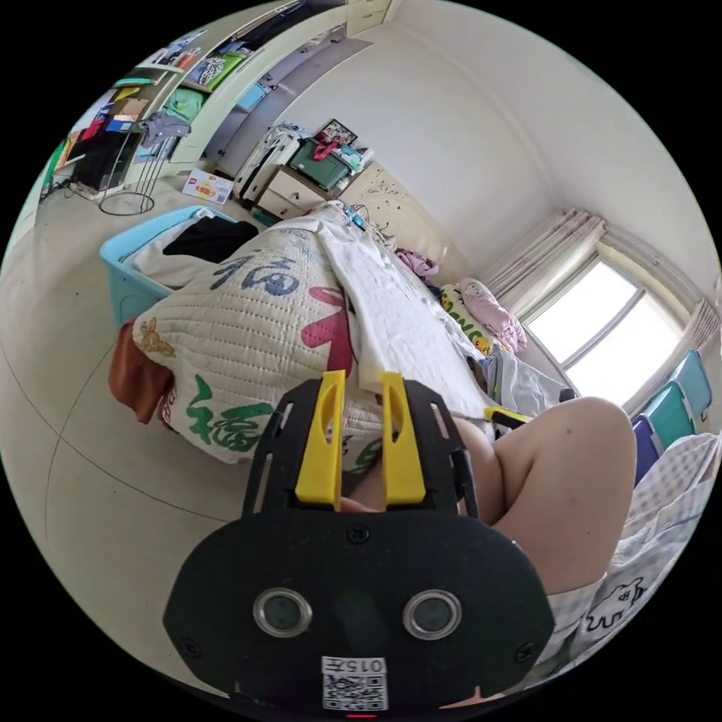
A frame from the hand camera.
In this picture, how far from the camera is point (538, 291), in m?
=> Around 1.881 m.
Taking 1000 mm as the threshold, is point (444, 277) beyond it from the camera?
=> Yes.
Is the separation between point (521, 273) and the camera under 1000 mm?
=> No.
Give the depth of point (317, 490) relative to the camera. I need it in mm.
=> Around 61 mm.
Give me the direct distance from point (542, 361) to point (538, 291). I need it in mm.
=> Around 901 mm.
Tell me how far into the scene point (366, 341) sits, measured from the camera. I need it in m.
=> Around 0.245 m.
